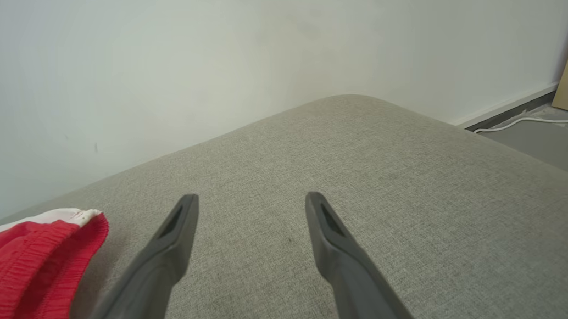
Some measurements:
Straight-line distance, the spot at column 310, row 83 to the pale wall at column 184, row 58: 249 millimeters.
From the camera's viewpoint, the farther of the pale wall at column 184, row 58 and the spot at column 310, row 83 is the spot at column 310, row 83.
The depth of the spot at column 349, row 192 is 227 millimeters.
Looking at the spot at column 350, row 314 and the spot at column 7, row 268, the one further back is the spot at column 7, row 268.
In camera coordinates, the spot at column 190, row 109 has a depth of 507 millimeters.
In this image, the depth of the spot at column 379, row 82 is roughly 637 millimeters.
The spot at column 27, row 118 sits 410 millimeters from the camera.
